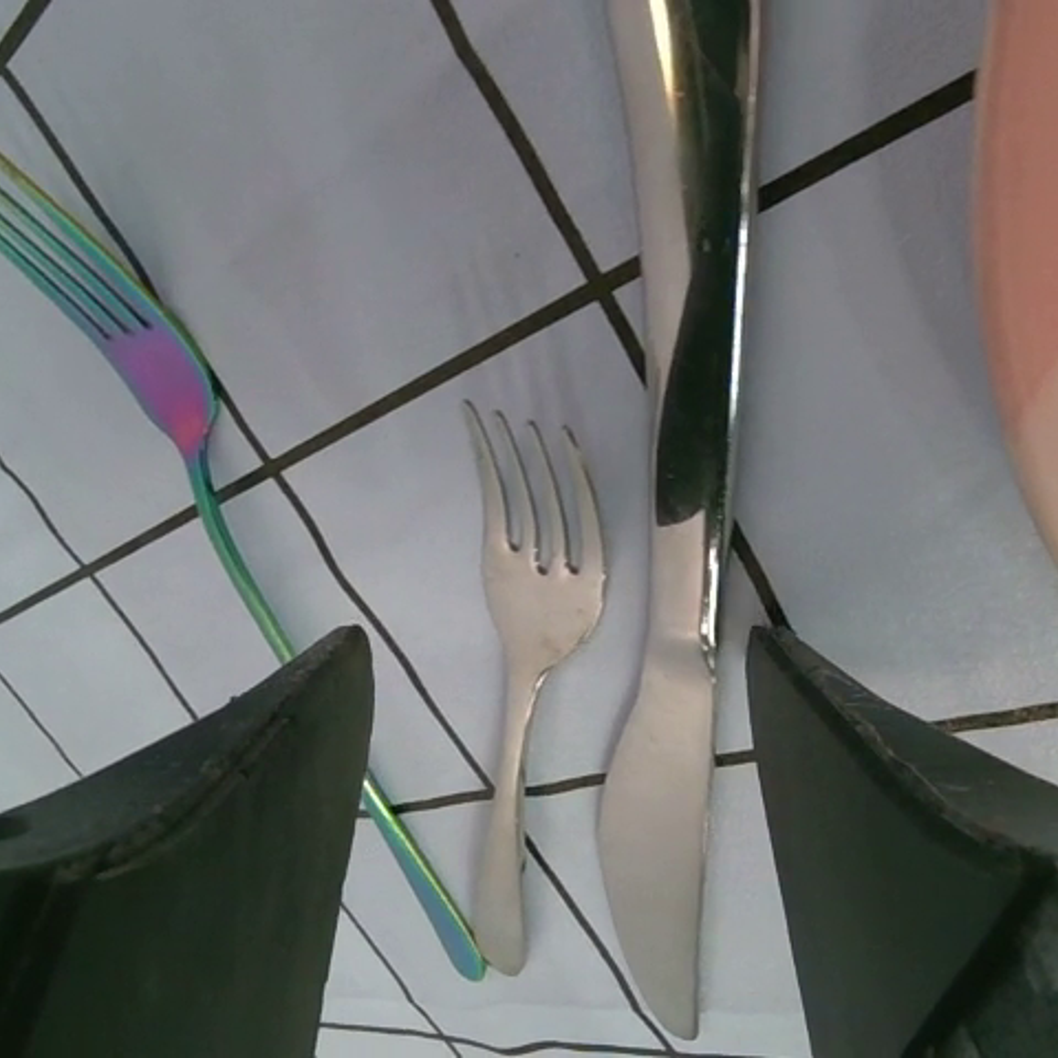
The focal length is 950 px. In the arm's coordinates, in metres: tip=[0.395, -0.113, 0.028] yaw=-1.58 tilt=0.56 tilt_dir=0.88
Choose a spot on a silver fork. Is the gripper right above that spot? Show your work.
Silver fork: at (541, 556)
Going straight down, the gripper lands at: (598, 595)
Gap right in the picture ~ -0.012 m
Gap up in the picture ~ 0.005 m
Picture right, in the arm's axes = (cos(yaw), sin(yaw)) = (cos(-1.58), sin(-1.58)) = (-0.009, -1.000)
Picture up, in the arm's axes = (-sin(yaw), cos(yaw)) = (1.000, -0.009)
Move = gap right * picture right + gap up * picture up = -0.012 * (-0.009, -1.000) + 0.005 * (1.000, -0.009) = (0.005, 0.012) m
Goal = tip + move = (0.395, -0.113) + (0.005, 0.012) = (0.400, -0.101) m
Distance to move = sqrt(0.005**2 + 0.012**2) = 0.013 m
Lined up (within 0.02 m)? 0.013 < 0.02, so yes
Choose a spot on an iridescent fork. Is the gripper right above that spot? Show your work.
Iridescent fork: at (54, 252)
Going straight down, the gripper lands at: (598, 595)
Gap right in the picture ~ -0.101 m
Gap up in the picture ~ 0.050 m
Picture right, in the arm's axes = (cos(yaw), sin(yaw)) = (cos(-1.58), sin(-1.58)) = (-0.009, -1.000)
Picture up, in the arm's axes = (-sin(yaw), cos(yaw)) = (1.000, -0.009)
Move = gap right * picture right + gap up * picture up = -0.101 * (-0.009, -1.000) + 0.050 * (1.000, -0.009) = (0.051, 0.101) m
Goal = tip + move = (0.395, -0.113) + (0.051, 0.101) = (0.446, -0.012) m
Distance to move = sqrt(0.051**2 + 0.101**2) = 0.113 m
Lined up (within 0.02 m)? 0.113 >= 0.02, so no
